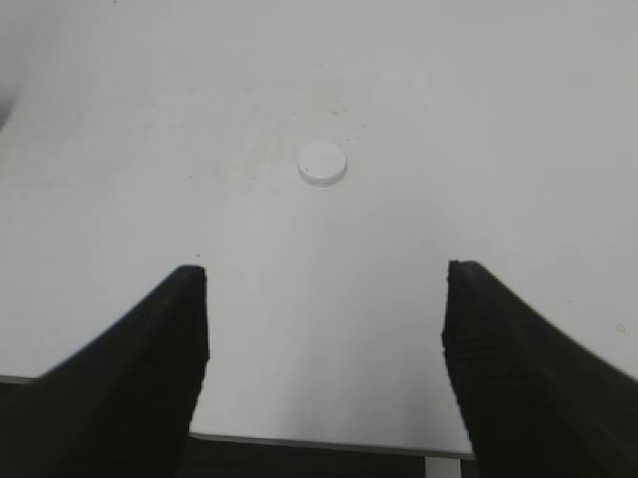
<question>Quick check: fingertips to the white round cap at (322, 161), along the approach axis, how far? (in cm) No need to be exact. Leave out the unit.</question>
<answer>31</answer>
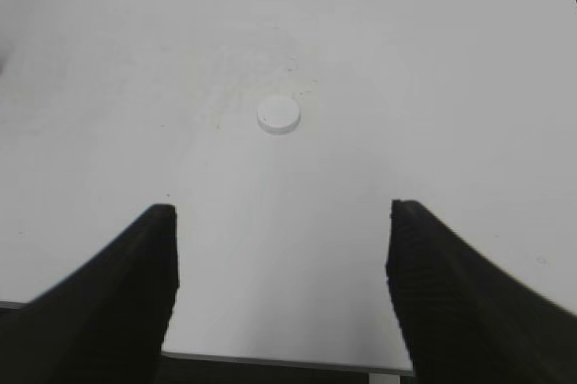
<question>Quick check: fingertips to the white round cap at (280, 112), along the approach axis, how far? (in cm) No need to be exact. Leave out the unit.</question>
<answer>31</answer>
